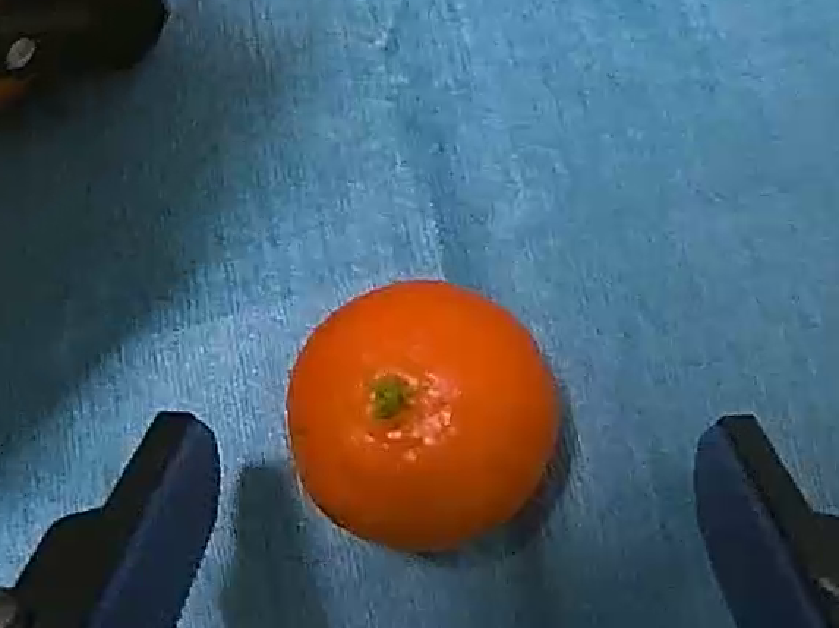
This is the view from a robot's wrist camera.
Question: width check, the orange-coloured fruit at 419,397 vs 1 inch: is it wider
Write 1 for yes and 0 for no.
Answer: 1

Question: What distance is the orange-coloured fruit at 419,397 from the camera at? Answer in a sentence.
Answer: The camera sees the orange-coloured fruit at 419,397 at a depth of 4.2 inches.

